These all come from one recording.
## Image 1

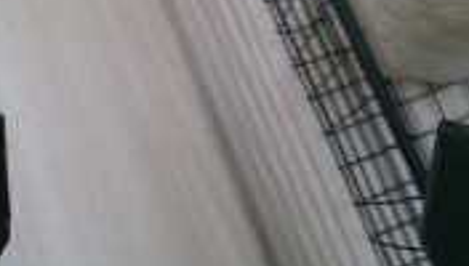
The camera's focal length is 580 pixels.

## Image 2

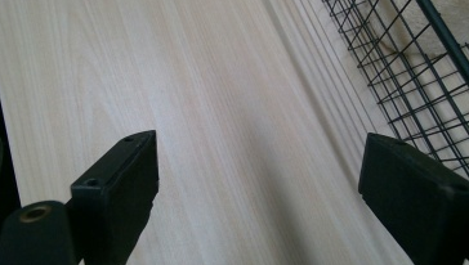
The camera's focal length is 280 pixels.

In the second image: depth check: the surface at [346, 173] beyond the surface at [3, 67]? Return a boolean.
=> False
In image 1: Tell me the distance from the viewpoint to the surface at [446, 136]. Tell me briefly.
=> It's 9.6 centimetres away.
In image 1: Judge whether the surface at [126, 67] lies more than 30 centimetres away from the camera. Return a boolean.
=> False
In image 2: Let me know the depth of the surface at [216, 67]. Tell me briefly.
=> Its depth is about 19.1 centimetres.
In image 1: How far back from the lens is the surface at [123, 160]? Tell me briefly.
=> I'd say 20.8 centimetres.
